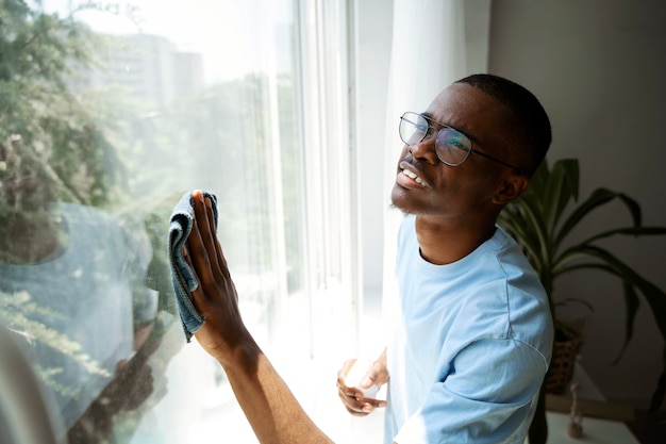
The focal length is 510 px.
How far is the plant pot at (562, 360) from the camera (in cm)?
186.9
